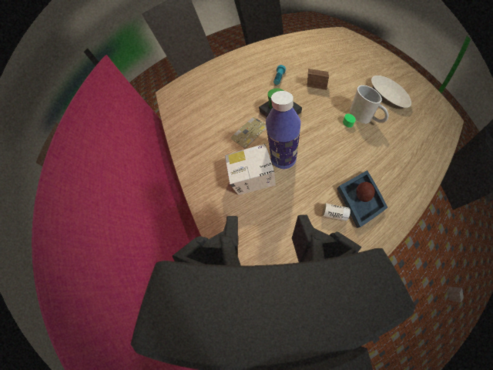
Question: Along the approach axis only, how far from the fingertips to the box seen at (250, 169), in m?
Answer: 0.176 metres

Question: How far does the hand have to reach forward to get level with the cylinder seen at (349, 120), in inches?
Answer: 10.9 inches

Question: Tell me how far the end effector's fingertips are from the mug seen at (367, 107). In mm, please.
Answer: 392 millimetres

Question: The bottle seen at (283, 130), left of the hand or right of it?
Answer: right

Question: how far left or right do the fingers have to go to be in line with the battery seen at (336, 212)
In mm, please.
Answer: right: 151 millimetres

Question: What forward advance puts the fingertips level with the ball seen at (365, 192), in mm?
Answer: 123 millimetres

